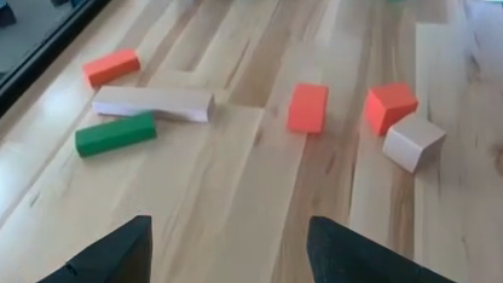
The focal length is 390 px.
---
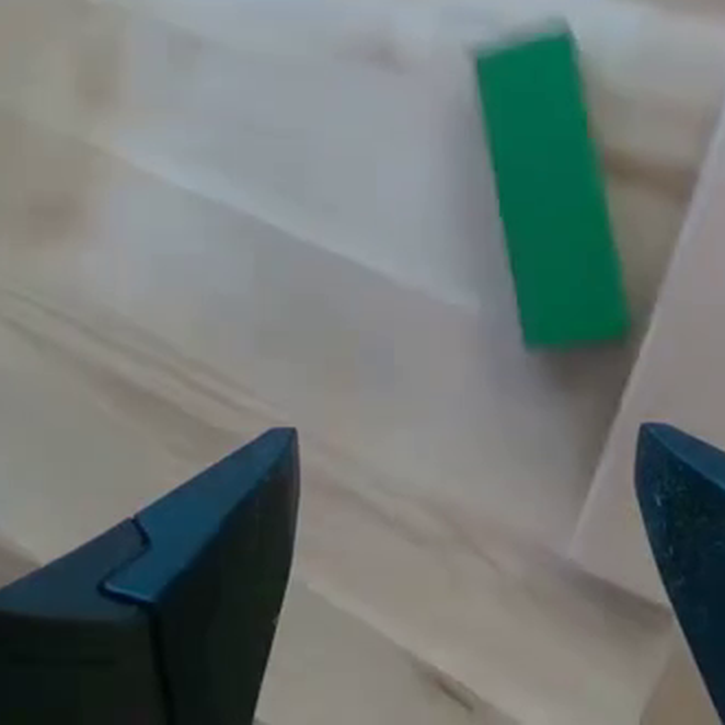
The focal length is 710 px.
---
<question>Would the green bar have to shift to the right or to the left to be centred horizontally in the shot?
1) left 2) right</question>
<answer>1</answer>
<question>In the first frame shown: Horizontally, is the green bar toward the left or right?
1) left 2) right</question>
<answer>1</answer>
